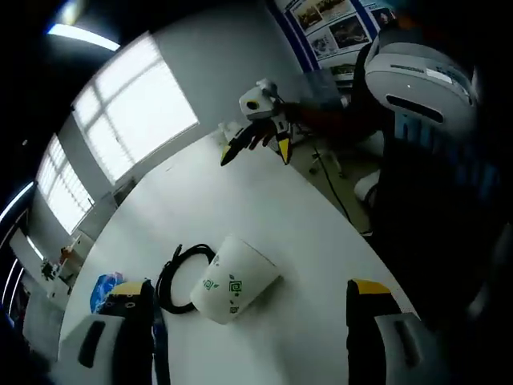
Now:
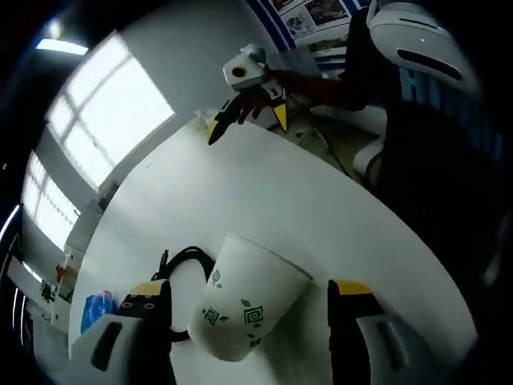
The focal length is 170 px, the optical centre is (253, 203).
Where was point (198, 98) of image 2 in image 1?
[222, 109]
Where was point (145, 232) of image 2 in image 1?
[162, 229]
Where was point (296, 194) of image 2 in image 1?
[288, 214]
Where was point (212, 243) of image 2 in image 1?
[217, 242]
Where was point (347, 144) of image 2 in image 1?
[359, 169]
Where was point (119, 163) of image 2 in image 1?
[139, 161]
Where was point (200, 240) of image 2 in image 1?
[210, 240]
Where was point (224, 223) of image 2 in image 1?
[229, 229]
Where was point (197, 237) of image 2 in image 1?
[207, 238]
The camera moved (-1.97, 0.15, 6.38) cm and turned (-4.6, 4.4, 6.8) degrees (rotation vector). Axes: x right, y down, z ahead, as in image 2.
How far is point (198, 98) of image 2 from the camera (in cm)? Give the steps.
Same point in image 1: (222, 109)
Lens distortion: too large to triangulate
Estimated depth: about 170.4 cm
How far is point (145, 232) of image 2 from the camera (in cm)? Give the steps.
Same point in image 1: (162, 229)
Lens distortion: too large to triangulate
Estimated depth: about 33.6 cm
